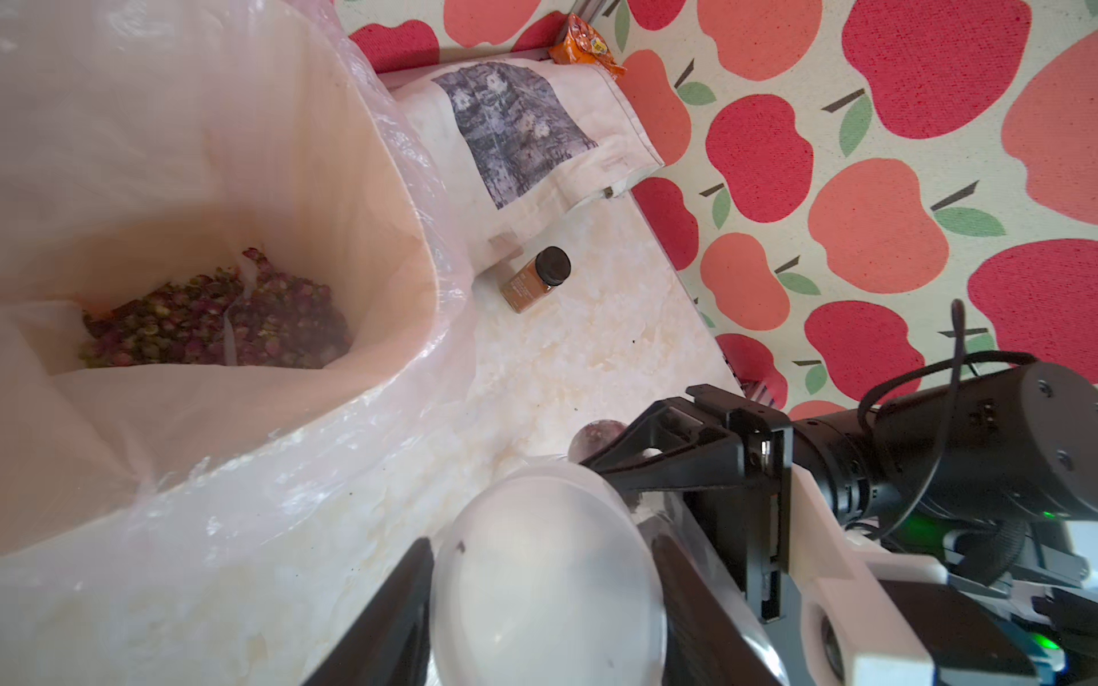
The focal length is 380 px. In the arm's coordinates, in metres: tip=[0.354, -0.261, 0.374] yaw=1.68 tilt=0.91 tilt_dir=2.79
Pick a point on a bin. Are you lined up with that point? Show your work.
Bin: pixel (381, 196)
Spot straight below the gripper: (541, 553)
Gap right in the image ~ -0.041 m
Gap up in the image ~ 0.153 m
Image right, in the arm's axes = (cos(yaw), sin(yaw)) = (cos(1.68), sin(1.68)) = (-0.109, 0.994)
Image up, in the arm's axes = (-sin(yaw), cos(yaw)) = (-0.994, -0.109)
Move = gap right * image right + gap up * image up = -0.041 * (-0.109, 0.994) + 0.153 * (-0.994, -0.109) = (-0.148, -0.057) m
Target = tip + move = (0.354, -0.261) + (-0.148, -0.057) = (0.206, -0.318) m
Length of the move = sqrt((-0.148)**2 + (-0.057)**2) = 0.159 m
Lined up (within 0.02 m)? 0.159 >= 0.02, so no
